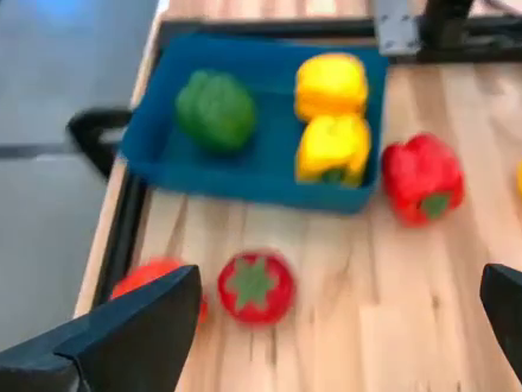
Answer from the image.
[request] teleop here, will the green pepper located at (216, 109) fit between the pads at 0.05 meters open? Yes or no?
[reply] No.
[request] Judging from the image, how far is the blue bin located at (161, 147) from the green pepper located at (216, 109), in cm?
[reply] The estimated distance from the green pepper located at (216, 109) to the blue bin located at (161, 147) is 9.7 centimeters.
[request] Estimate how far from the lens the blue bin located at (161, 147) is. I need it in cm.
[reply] The blue bin located at (161, 147) is at a depth of 43.9 centimeters.
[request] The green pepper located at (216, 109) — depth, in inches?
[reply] The range from the camera to the green pepper located at (216, 109) is 15.2 inches.
